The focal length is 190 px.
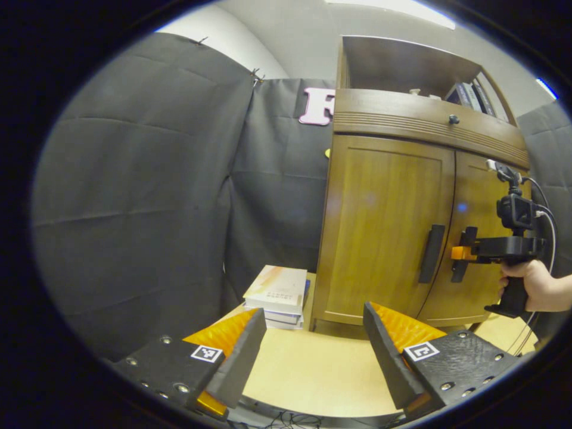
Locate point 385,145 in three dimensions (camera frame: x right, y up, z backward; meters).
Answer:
(0.216, 0.177, -0.355)

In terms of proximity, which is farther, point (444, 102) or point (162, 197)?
point (162, 197)

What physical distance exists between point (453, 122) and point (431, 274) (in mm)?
417

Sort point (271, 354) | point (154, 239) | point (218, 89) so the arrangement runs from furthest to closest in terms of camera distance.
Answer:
point (218, 89), point (154, 239), point (271, 354)

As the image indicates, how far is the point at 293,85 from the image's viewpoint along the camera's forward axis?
3.233 ft

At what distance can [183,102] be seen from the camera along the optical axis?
632 mm

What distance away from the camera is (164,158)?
626 millimetres

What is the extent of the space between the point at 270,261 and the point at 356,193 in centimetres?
78.2

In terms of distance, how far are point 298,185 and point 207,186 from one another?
0.46m

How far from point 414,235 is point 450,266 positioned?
0.14m

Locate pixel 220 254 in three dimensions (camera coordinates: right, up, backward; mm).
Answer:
(-338, -227, -904)

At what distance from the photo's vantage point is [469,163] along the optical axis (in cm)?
27.0

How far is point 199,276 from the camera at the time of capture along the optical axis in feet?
2.64

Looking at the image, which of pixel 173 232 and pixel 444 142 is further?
pixel 173 232

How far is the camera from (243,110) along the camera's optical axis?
0.98 m

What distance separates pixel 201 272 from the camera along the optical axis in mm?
816

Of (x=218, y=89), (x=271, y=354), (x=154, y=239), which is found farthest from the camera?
(x=218, y=89)

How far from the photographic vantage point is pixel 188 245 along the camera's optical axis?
0.76 meters

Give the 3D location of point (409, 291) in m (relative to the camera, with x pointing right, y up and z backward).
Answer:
(0.300, -0.220, -0.365)

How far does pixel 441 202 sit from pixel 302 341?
602 mm

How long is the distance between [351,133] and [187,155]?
68.0cm

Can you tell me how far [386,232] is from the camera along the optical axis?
378mm

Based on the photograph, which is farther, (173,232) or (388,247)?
(173,232)
